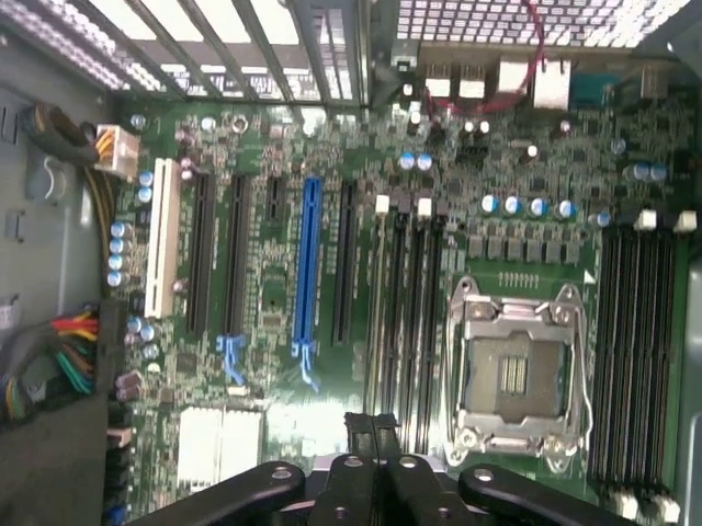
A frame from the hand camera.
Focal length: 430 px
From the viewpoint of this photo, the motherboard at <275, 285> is 10 inches away.
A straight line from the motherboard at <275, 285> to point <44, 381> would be 5 inches long.
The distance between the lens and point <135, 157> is 9 inches.
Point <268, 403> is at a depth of 10 inches.
